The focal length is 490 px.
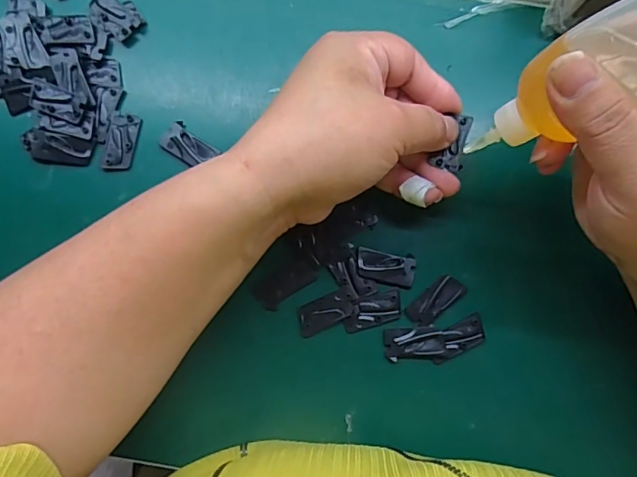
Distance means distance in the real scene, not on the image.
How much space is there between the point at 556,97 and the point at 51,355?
232 mm

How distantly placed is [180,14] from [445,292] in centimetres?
22.9

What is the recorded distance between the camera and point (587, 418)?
0.270 m

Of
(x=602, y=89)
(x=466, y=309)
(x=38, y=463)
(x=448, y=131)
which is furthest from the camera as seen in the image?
(x=466, y=309)

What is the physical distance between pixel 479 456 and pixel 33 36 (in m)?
0.351

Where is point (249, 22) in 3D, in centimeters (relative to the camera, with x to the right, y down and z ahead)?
(-4.1, -13.0, 29.4)

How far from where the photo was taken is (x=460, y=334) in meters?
0.280

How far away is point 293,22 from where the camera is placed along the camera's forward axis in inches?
11.55

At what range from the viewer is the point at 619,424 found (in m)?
0.266

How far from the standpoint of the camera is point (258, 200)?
0.694ft

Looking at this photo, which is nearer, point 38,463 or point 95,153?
point 38,463

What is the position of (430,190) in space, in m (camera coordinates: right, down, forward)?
(0.059, -0.026, 0.260)

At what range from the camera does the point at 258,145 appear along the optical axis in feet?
0.697

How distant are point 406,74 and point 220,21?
0.404 feet

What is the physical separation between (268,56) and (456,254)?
0.162 metres

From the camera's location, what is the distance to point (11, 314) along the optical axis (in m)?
0.210

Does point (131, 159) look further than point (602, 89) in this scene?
Yes

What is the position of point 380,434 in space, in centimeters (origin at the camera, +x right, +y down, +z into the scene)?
(3.5, 11.1, 27.7)

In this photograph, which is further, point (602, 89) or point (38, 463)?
point (38, 463)

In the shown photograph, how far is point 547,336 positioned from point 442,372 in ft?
0.204

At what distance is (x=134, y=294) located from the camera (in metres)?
0.213

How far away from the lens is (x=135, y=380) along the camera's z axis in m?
0.237

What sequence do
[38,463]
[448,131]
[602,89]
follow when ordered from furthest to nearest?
[448,131]
[38,463]
[602,89]
